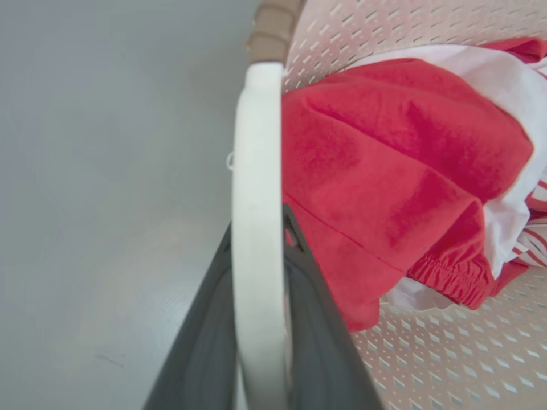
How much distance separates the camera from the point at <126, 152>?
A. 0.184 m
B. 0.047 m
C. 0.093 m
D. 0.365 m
A
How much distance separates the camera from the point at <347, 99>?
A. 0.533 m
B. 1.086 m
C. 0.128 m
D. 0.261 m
C
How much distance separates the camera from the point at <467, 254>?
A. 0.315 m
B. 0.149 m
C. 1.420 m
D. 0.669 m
B
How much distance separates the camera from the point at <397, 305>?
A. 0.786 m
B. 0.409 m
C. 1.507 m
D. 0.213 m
D
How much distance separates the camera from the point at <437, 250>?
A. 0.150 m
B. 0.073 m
A
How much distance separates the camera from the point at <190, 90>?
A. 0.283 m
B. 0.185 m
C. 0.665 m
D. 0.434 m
B
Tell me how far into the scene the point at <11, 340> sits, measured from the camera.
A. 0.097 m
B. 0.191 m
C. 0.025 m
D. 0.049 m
B
